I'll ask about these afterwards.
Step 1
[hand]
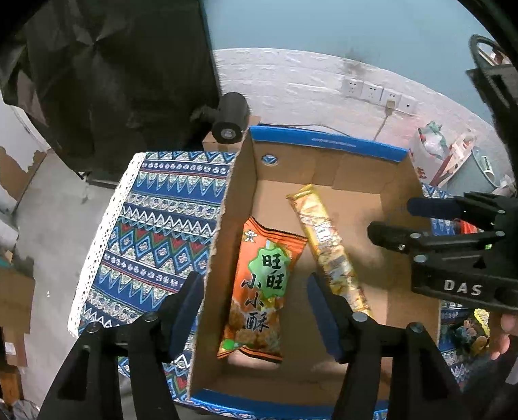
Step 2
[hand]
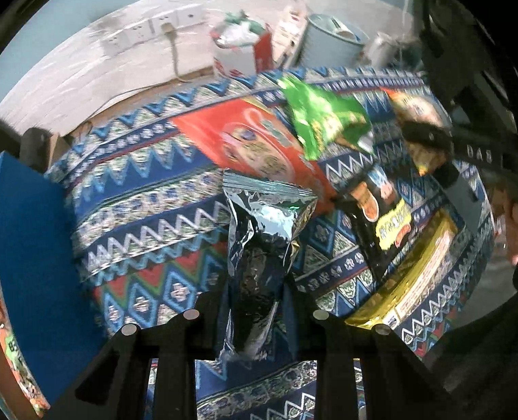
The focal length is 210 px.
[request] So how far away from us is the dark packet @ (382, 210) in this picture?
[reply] 15 centimetres
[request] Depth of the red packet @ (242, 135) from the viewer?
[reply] 17 centimetres
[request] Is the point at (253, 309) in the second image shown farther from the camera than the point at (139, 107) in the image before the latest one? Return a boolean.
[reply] false
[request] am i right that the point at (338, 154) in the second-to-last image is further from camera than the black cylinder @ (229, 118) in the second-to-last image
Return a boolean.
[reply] false
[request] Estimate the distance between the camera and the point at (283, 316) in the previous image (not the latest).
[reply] 24 centimetres
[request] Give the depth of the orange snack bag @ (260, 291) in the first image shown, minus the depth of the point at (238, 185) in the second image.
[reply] 10 centimetres
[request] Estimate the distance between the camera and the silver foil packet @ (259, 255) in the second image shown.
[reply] 10 centimetres
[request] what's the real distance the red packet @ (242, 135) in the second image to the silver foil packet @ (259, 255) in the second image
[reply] 12 centimetres
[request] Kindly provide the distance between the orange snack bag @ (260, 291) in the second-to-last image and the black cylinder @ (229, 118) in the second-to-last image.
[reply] 65 centimetres
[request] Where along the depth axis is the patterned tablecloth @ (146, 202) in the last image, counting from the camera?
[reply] 15 centimetres
